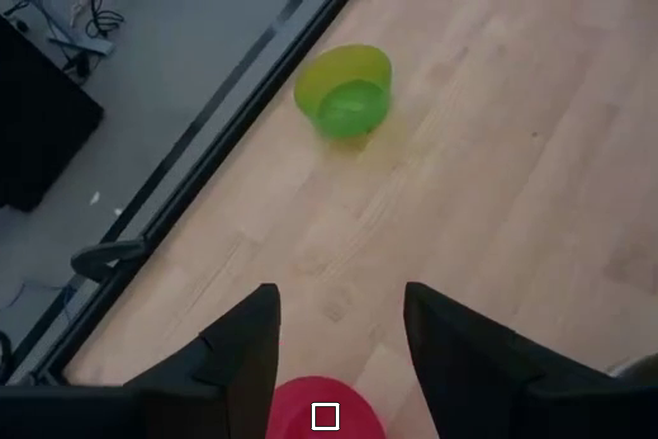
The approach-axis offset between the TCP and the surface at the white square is 18.9 cm.
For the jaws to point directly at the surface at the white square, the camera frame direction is down.
